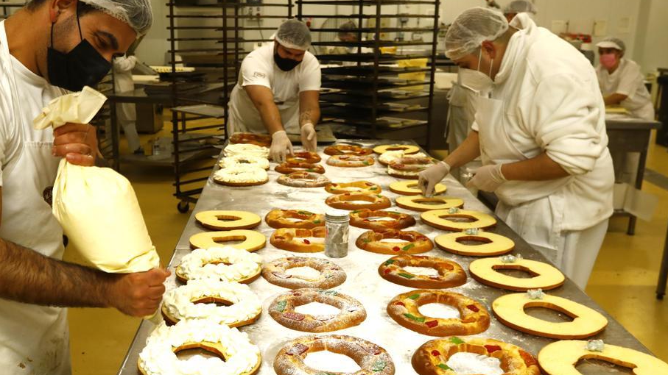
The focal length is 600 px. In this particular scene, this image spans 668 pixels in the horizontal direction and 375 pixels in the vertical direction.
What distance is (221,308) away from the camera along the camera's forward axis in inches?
66.4

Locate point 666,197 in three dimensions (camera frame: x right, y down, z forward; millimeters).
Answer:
(3630, 112, 6732)

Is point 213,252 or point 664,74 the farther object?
point 664,74

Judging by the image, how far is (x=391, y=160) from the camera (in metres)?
3.70

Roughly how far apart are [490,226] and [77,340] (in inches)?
95.1

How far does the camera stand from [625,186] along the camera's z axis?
499 centimetres

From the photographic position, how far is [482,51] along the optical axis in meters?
2.72

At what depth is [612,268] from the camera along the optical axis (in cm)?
481

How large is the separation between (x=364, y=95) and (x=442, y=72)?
13.7 feet

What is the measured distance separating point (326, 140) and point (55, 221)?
2.93 m

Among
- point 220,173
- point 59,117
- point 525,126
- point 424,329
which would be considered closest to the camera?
point 59,117

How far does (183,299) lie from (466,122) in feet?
15.9

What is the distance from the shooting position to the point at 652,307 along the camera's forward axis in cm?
416

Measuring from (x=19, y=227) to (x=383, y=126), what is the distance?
3.93m

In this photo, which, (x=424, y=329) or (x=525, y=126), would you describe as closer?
(x=424, y=329)

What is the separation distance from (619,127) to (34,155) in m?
4.92

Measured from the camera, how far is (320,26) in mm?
10371

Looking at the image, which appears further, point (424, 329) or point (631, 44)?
point (631, 44)

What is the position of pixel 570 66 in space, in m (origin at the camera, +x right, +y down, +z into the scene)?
(0.97, -0.50, 2.54)

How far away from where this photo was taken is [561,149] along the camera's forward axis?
8.20 ft

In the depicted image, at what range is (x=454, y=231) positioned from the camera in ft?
8.41

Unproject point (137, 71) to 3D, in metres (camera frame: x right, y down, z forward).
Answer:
(-2.91, -1.71, 8.85)

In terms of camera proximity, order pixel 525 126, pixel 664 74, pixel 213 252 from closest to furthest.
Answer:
pixel 213 252, pixel 525 126, pixel 664 74
